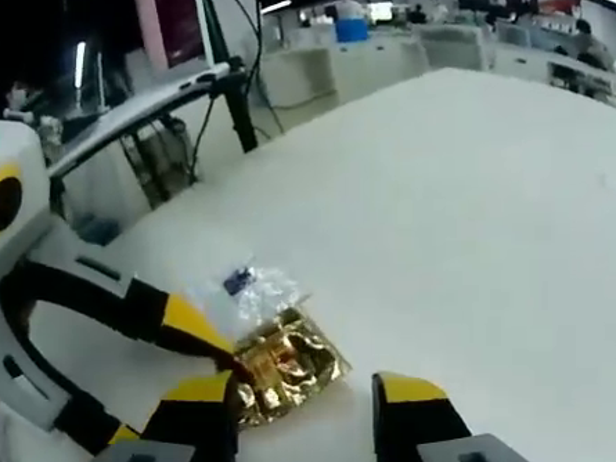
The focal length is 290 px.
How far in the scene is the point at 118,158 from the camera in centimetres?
133.7

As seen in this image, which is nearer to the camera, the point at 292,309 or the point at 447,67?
the point at 292,309

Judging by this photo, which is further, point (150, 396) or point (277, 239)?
point (277, 239)

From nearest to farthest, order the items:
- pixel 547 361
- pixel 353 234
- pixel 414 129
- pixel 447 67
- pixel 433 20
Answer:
pixel 547 361 < pixel 353 234 < pixel 414 129 < pixel 447 67 < pixel 433 20

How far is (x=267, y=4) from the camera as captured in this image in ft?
12.745

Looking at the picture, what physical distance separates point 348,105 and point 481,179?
13.32 inches

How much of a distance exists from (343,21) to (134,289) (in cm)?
293.2

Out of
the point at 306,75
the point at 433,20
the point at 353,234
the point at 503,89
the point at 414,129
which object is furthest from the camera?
the point at 433,20

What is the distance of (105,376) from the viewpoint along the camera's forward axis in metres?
0.157

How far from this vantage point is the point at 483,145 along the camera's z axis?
0.979 ft

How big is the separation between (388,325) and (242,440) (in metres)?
0.100

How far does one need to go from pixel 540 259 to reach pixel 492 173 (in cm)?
12.2

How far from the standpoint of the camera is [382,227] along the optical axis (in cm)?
22.1

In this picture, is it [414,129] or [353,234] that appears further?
[414,129]

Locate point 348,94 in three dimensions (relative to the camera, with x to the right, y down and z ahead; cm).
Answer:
(37.7, -129.2, 255.0)

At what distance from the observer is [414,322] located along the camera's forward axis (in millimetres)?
151

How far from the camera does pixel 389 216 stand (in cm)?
22.9

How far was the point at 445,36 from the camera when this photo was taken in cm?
130.0

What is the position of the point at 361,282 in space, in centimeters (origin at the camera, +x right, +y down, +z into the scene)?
(3.4, 3.3, 18.3)

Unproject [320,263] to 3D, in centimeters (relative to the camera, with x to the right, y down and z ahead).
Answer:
(0.9, 2.3, 20.5)

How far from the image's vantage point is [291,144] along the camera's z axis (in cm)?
40.3

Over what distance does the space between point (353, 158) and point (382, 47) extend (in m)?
2.196

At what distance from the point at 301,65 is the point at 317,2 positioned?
2220mm
